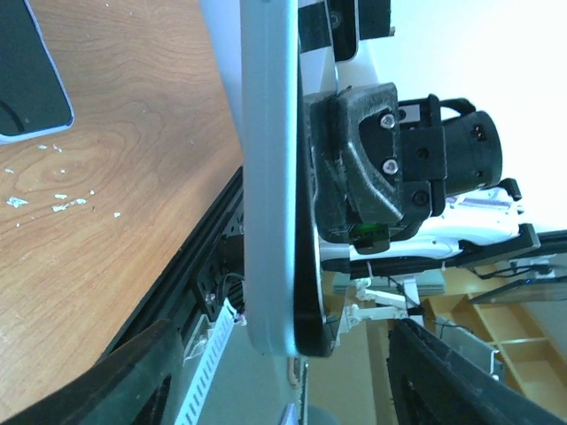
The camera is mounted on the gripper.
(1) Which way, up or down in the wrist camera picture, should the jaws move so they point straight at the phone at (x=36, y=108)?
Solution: It's up.
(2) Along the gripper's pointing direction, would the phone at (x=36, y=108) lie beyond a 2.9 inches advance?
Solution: Yes.
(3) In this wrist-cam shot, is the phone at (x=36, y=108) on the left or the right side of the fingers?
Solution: Left for the phone at (x=36, y=108).
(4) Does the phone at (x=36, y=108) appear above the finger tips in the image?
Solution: Yes.
